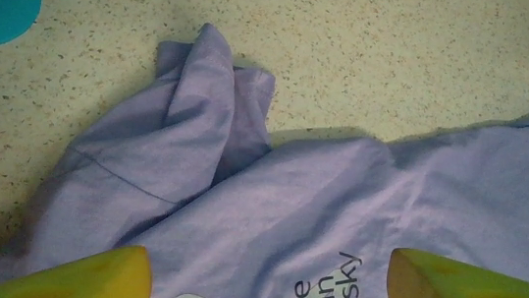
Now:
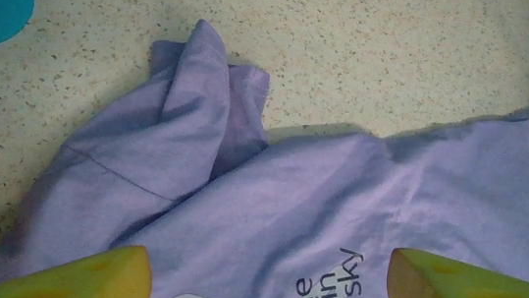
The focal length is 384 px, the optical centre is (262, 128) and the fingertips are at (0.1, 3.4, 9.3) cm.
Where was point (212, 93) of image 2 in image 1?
[216, 97]
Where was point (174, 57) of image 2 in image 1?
[179, 59]
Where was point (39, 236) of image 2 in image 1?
[45, 237]
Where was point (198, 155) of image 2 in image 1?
[202, 160]
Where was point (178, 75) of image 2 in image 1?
[183, 79]
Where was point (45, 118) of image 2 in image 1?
[52, 118]
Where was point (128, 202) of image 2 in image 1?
[131, 205]
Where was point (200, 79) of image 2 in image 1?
[205, 83]
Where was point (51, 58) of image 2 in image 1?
[58, 58]
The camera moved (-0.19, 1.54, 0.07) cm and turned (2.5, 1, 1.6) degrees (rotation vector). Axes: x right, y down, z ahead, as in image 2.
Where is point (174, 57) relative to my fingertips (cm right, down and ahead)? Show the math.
Same point in image 1: (179, 59)
Lens distortion: small
With the camera's turn undone = (179, 59) rotated by (-2.5, -1, -1.6) degrees = (171, 78)
Parallax in y = 78 - 57 = 21 px
Pixels from centre = 78 - 128 = -50 px
Depth = (focal length * move down - pixels from centre * move ahead) / parallax = (384 * 1.54 - (-50) * 0.07) / 21 = (591.36 - (-3.5)) / 21 = 594.86 / 21 = 28.3 cm
Right of the camera = (x - centre x) * depth / focal length = (174 - 262) * 28.3 / 384 = -6.5 cm
Down from the camera = (y - centre y) * depth / focal length = (57 - 128) * 28.3 / 384 = -5.2 cm
Offset = (right, down, depth) - fingertips = (-6.5, -5.2, 28.3) - (0.1, 3.4, 9.3) = (-6.6, -8.6, 19.0) cm
Is that point where the fingertips would close? no
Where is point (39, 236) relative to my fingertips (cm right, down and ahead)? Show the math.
Same point in image 1: (45, 237)
Lens distortion: small
With the camera's turn undone = (45, 237) rotated by (-2.5, -1, -1.6) degrees = (36, 263)
Parallax in y = 263 - 236 = 27 px
Pixels from centre = 263 - 128 = 135 px
Depth = (focal length * move down - pixels from centre * move ahead) / parallax = (384 * 1.54 - 135 * 0.07) / 27 = (591.36 - 9.45) / 27 = 581.91 / 27 = 21.6 cm
Right of the camera ≈ -12.7 cm
Down from the camera ≈ 6.2 cm
Offset = (right, down, depth) - fingertips = (-12.7, 6.2, 21.6) - (0.1, 3.4, 9.3) = (-12.8, 2.8, 12.3) cm
Is that point where the fingertips would close? no
